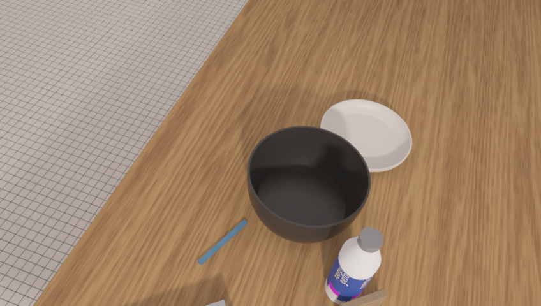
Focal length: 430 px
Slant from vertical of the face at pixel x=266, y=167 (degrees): 23°
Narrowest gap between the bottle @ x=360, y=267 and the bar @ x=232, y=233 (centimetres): 15.9 cm
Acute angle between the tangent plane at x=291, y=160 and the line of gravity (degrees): 25°
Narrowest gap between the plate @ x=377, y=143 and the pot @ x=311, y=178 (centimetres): 1.7 cm
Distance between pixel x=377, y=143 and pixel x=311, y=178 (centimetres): 16.9 cm
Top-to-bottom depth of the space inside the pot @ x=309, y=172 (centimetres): 8.7 cm
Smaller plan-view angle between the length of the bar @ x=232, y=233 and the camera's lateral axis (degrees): 48°
